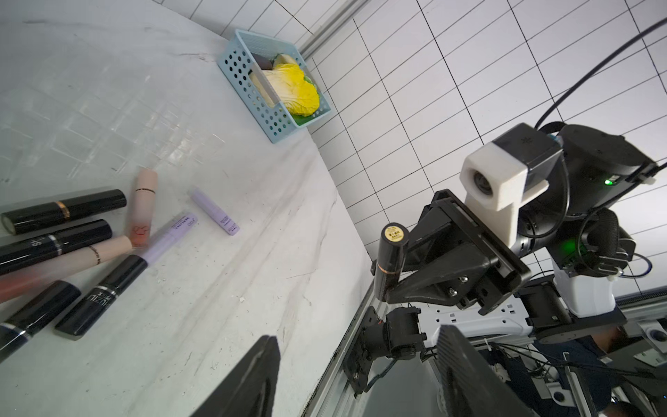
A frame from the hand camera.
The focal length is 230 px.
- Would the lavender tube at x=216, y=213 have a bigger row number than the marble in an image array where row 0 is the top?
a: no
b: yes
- a: no
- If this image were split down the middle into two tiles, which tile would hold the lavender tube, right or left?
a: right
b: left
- b: left
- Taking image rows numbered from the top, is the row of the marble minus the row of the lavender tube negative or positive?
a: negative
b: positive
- b: positive
